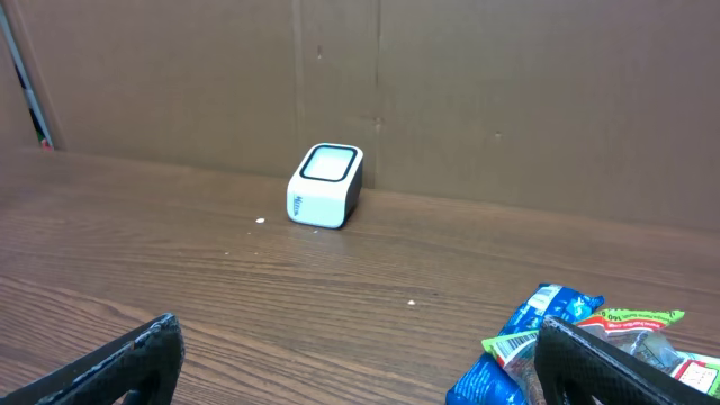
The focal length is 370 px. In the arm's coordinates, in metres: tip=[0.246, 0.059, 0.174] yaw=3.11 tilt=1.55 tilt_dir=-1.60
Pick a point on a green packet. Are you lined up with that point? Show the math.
Green packet: pixel (641, 321)
Going straight down, the gripper lands: below the picture
Gap right in the picture ~ 0.208 m
Gap up in the picture ~ 0.132 m
Picture right, in the arm's axes = (cos(yaw), sin(yaw)) = (cos(3.11), sin(3.11)) = (-1.000, 0.032)
Picture up, in the arm's axes = (-sin(yaw), cos(yaw)) = (-0.032, -1.000)
Move = gap right * picture right + gap up * picture up = 0.208 * (-1.000, 0.032) + 0.132 * (-0.032, -1.000) = (-0.212, -0.125) m
Goal = tip + move = (0.246, 0.059) + (-0.212, -0.125) = (0.034, -0.066) m
Distance to move = sqrt((-0.212)**2 + (-0.125)**2) = 0.246 m
Lined up (within 0.02 m)? 0.246 >= 0.02, so no
